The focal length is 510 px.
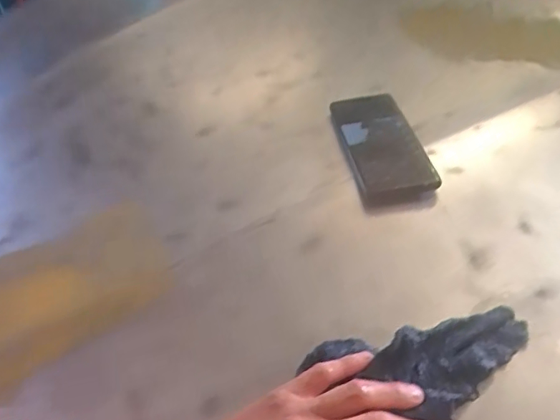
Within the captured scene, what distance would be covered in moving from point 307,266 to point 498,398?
0.608 ft

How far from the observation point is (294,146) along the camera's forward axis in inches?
23.20

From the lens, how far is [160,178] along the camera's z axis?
57.0cm

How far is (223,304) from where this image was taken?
1.464 feet

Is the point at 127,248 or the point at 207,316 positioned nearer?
the point at 207,316

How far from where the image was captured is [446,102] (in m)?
0.62

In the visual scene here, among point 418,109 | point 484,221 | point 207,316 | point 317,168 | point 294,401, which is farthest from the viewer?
point 418,109

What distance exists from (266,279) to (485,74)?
420mm

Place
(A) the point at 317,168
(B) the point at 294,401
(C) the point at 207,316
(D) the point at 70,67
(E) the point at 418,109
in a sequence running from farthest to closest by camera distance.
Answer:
1. (D) the point at 70,67
2. (E) the point at 418,109
3. (A) the point at 317,168
4. (C) the point at 207,316
5. (B) the point at 294,401

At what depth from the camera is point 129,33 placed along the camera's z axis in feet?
2.96

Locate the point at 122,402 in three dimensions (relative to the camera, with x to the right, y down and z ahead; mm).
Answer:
(-126, 154, 408)

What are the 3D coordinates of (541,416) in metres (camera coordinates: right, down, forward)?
(0.184, 0.145, 0.359)

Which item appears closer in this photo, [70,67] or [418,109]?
[418,109]

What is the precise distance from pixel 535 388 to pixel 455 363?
0.187 ft

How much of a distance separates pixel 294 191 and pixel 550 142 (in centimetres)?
29.3

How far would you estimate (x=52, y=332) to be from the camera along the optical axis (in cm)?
46.1

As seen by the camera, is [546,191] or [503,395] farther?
[546,191]

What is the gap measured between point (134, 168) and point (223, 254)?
18.3 centimetres

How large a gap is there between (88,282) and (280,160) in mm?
235

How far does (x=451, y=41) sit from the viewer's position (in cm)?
71.3

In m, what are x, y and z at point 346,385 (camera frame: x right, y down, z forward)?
(0.045, 0.119, 0.344)

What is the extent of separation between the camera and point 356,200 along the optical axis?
1.684ft

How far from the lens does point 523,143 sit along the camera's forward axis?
56.5 cm
